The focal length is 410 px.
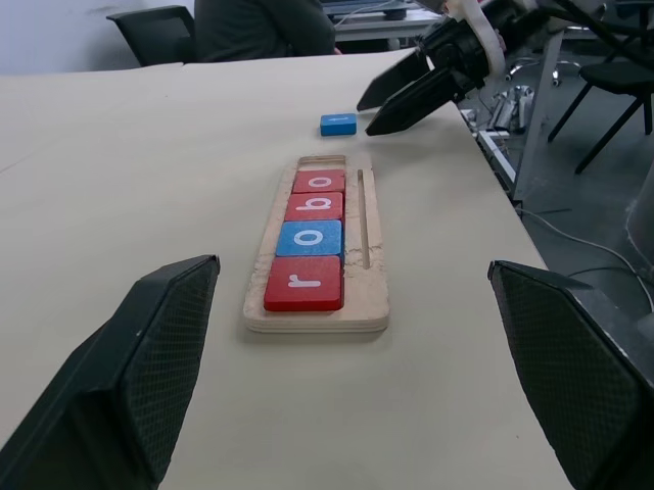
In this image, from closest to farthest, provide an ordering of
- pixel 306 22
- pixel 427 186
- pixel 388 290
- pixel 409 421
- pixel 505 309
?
pixel 505 309 → pixel 409 421 → pixel 388 290 → pixel 427 186 → pixel 306 22

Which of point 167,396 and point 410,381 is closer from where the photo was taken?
point 167,396

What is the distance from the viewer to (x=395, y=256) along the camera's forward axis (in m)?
0.205

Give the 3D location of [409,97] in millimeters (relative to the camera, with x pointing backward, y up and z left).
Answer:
(-310, 117, -64)

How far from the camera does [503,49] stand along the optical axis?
29.2 cm

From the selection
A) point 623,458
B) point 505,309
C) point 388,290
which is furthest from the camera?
point 388,290

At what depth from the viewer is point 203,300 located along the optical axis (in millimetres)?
92

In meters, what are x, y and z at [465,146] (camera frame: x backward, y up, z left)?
(-0.307, 0.078, -0.107)

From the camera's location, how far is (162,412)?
0.225ft

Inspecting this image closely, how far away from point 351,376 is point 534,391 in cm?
7.7

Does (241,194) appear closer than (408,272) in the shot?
No

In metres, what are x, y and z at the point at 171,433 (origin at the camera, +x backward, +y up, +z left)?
(-0.073, -0.034, 0.028)

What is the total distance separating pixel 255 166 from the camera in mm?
307

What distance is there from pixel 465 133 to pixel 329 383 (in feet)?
0.869

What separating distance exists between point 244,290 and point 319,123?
23.9 cm

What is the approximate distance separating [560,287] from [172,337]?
0.073 meters

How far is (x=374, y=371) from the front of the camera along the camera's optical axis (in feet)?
0.488

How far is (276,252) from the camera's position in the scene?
0.192m

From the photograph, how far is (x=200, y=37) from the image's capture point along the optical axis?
110.2 cm

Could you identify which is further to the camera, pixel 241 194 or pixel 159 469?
pixel 241 194

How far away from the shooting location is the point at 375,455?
0.119 m

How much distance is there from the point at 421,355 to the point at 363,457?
4.7cm
